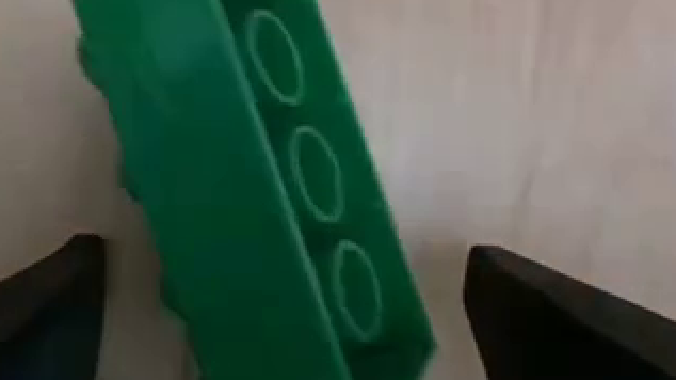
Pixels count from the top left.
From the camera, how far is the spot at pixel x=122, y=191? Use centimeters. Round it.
10 centimeters
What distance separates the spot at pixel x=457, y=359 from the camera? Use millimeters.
112 millimeters
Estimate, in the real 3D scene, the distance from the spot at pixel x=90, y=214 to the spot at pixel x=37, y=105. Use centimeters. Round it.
2 centimeters
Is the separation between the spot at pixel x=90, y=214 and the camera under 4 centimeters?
No
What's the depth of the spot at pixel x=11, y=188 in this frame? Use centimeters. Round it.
9 centimeters
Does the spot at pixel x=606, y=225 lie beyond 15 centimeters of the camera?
No
